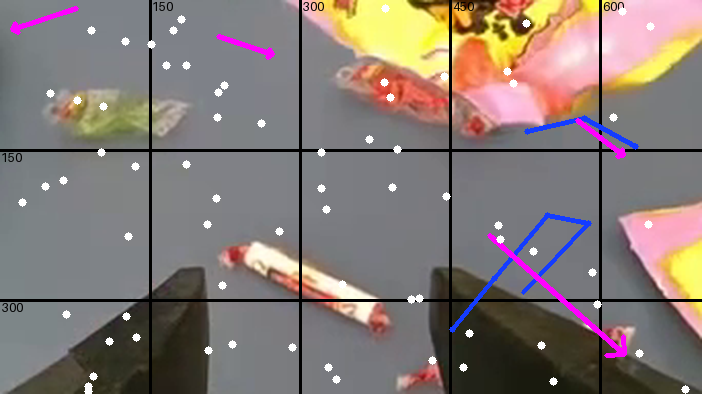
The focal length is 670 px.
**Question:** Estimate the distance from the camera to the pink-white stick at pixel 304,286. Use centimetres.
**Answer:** Approx. 28.8 cm

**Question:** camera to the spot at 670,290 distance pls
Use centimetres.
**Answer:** Approx. 28.9 cm

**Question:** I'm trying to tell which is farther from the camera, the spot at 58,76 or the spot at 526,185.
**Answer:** The spot at 58,76

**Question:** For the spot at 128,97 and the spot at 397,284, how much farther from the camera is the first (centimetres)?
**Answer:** Approx. 6.9 cm

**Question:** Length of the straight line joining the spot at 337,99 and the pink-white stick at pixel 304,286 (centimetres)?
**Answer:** Approx. 12.0 cm

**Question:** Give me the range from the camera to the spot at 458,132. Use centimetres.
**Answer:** Approx. 34.9 cm

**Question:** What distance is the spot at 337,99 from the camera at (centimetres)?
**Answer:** Approx. 36.5 cm

